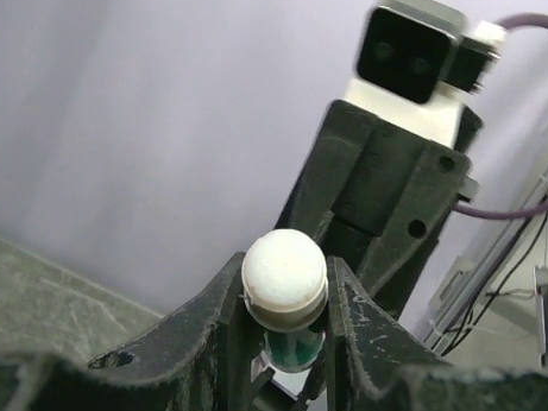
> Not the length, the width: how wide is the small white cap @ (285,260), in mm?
Best guess: 18 millimetres.
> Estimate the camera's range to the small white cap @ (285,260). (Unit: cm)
Close to 10.9 centimetres.
